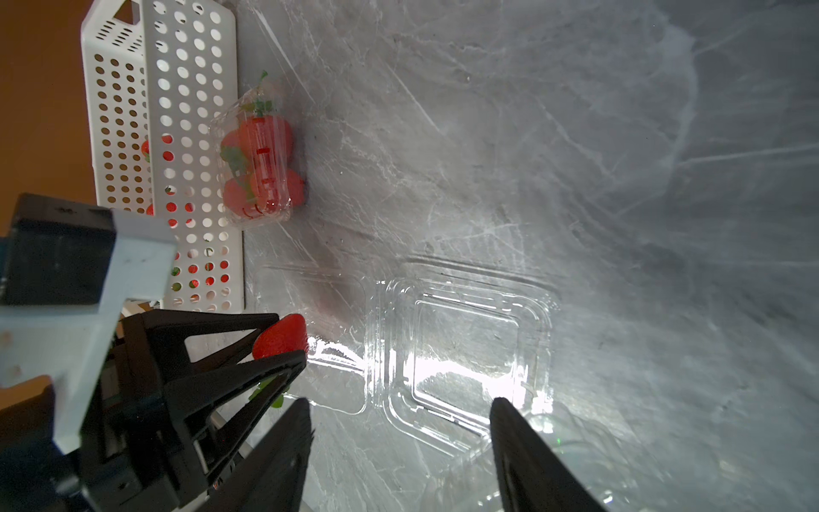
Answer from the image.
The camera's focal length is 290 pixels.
In the end effector's own frame, reaching the white basket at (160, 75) takes a move of twenty-two centimetres left, ten centimetres up and twenty-three centimetres forward.
Straight-line range from the fingertips to the red strawberry at (283, 338): fourteen centimetres.
